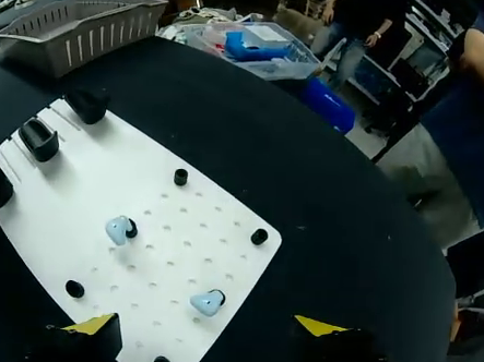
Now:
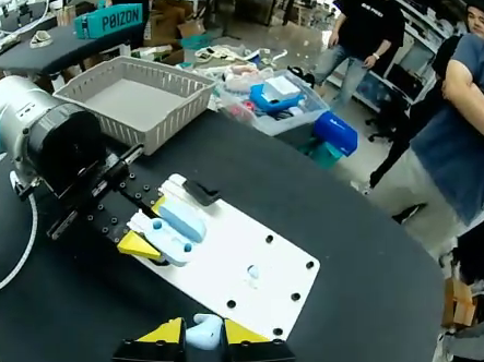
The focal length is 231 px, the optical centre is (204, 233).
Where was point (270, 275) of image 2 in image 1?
[172, 243]
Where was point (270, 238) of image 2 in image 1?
[182, 174]
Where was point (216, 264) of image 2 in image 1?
[77, 212]
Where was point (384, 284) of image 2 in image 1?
[390, 286]
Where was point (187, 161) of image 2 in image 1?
[98, 81]
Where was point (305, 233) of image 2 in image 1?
[260, 181]
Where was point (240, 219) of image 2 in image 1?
[143, 146]
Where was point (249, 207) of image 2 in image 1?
[165, 132]
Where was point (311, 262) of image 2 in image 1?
[263, 231]
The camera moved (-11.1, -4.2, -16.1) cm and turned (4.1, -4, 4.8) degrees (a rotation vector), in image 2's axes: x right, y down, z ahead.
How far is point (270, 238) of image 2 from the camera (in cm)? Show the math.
In image 1: (182, 174)
Lens distortion: small
With the camera's turn undone = (182, 174) rotated by (-4.1, 4, -4.8) degrees = (194, 193)
Parallax in x = 194 - 270 = -76 px
Pixels from centre = 194 - 204 = -10 px
Depth = (focal length * move right - pixels from centre * move ahead) / parallax = (231 * (-11.1) - (-10) * (-16.1)) / (-76) = (-2564.1 - 161) / (-76) = -2725.1 / (-76) = 35.9 cm
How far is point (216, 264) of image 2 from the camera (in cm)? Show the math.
In image 1: (77, 212)
Lens distortion: too large to triangulate
Depth by eye: about 33.6 cm
